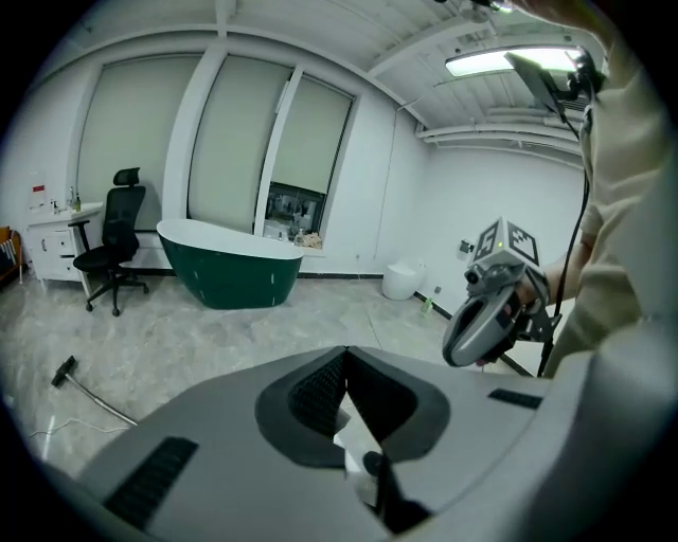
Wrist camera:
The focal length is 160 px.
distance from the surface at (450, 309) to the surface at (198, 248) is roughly 282.0 cm
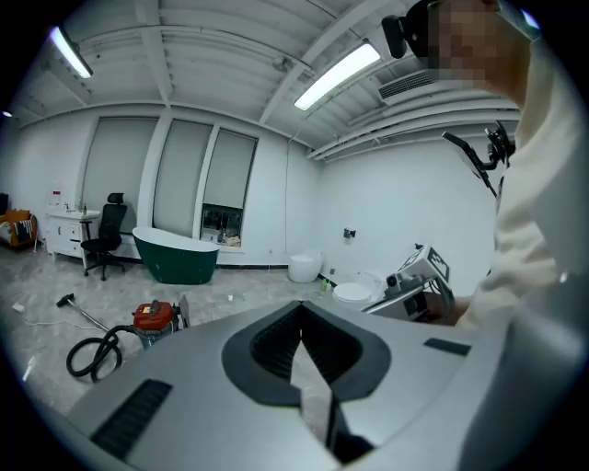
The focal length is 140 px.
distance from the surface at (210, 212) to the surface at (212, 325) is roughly 272.8 cm
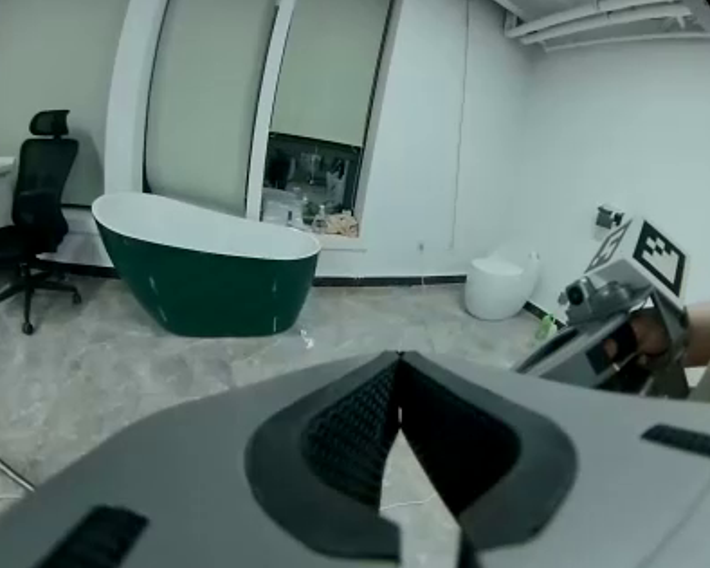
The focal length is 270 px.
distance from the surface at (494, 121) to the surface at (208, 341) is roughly 275.5 cm
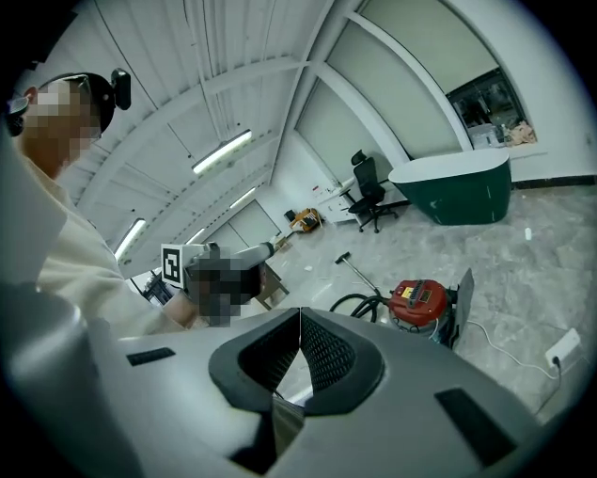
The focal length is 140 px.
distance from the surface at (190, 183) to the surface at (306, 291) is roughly 314.3 cm
